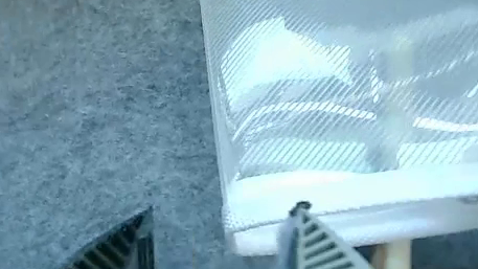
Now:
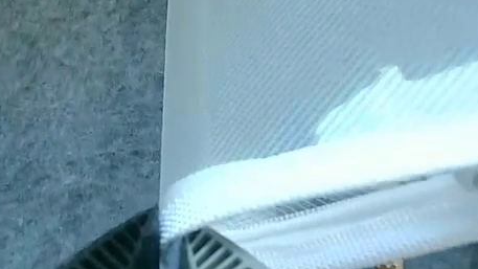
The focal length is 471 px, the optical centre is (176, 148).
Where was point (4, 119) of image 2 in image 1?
[34, 57]
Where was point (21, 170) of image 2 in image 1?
[42, 101]
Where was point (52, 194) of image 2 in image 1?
[67, 122]
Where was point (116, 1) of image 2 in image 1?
out of view
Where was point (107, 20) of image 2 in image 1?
out of view
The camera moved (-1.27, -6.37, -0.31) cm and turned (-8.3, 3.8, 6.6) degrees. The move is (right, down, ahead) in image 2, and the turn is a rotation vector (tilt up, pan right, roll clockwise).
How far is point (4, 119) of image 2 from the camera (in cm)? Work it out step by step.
Match in image 1: (34, 57)
Lens distortion: small
Without the rotation = (34, 57) rotated by (8.3, -3.8, -6.6) degrees = (-21, 1)
Disparity in y = 1 - 119 = -118 px
Pixels from centre = 1 - 148 = -147 px
Depth = (focal length * move down - pixels from centre * move ahead) / disparity = (471 * (-6.37) - (-147) * (-0.31)) / (-118) = (-3000.27 - 45.57) / (-118) = -3045.84 / (-118) = 25.8 cm
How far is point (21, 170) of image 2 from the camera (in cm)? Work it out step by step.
Match in image 1: (42, 101)
Lens distortion: small
Without the rotation = (42, 101) rotated by (8.3, -3.8, -6.6) degrees = (-5, 47)
Disparity in y = 47 - 170 = -123 px
Pixels from centre = 47 - 148 = -101 px
Depth = (focal length * move down - pixels from centre * move ahead) / disparity = (471 * (-6.37) - (-101) * (-0.31)) / (-123) = (-3000.27 - 31.31) / (-123) = -3031.58 / (-123) = 24.6 cm
